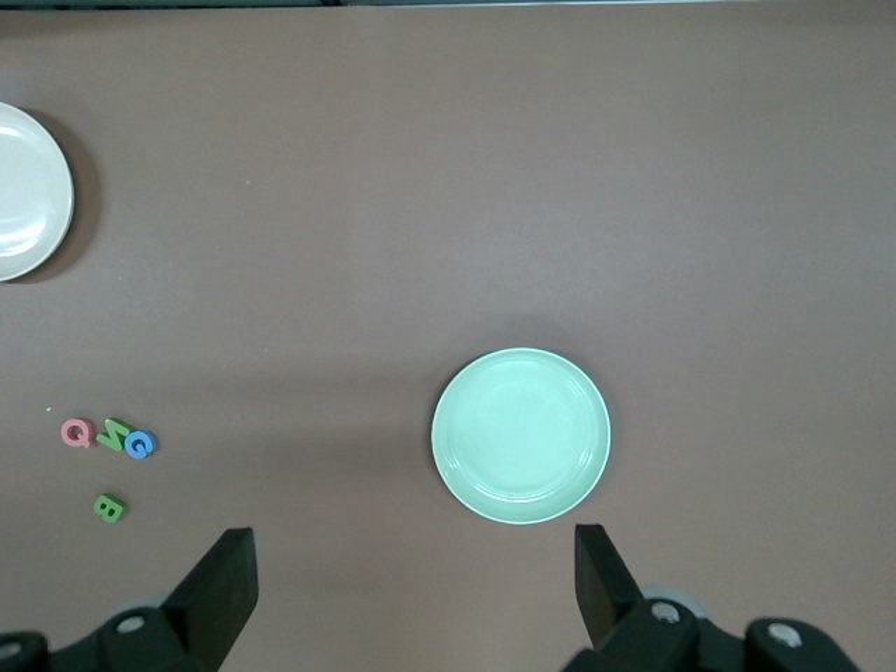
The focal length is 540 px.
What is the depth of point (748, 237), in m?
0.606
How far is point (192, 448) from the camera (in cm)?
62.6
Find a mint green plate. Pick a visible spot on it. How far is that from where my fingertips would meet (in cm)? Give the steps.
Where the fingertips would meet: pixel (415, 535), depth ≈ 16.4 cm
Mint green plate: pixel (521, 423), depth ≈ 61.6 cm
Ahead = object depth − fingertip depth = 61.6 − 16.4 = 45.2 cm
Right of the fingertips ≈ 9.0 cm
Down from the fingertips ≈ 3.7 cm
Total distance = √(ahead² + right² + down²) = √(45.2² + 9.0² + 3.7²) = 46.2 cm
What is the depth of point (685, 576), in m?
0.628
